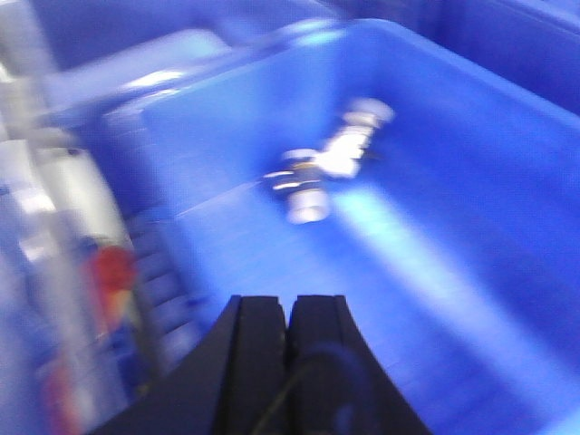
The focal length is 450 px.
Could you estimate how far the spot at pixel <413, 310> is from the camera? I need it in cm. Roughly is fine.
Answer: approximately 41 centimeters
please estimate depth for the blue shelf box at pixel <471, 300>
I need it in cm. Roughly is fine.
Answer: approximately 41 centimeters
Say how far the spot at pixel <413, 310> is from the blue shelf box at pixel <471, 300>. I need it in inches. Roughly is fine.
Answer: approximately 2 inches
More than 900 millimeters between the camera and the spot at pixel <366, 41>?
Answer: no
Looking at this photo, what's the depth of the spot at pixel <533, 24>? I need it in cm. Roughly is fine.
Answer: approximately 49 centimeters
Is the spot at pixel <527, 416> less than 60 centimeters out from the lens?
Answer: yes
